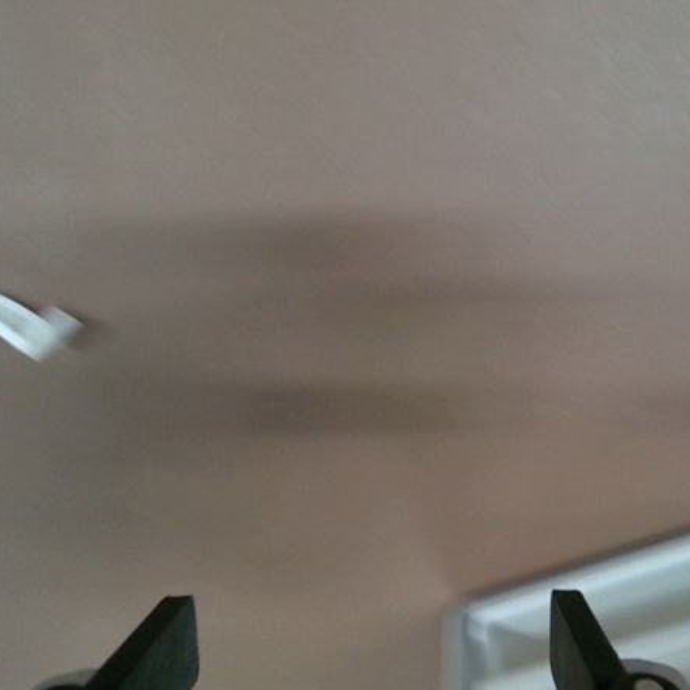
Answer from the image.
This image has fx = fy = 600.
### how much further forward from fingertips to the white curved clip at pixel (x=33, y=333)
19.9 centimetres

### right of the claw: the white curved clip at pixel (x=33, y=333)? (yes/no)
No

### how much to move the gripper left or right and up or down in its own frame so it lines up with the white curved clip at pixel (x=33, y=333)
Left: 21.9 centimetres / up: 7.2 centimetres

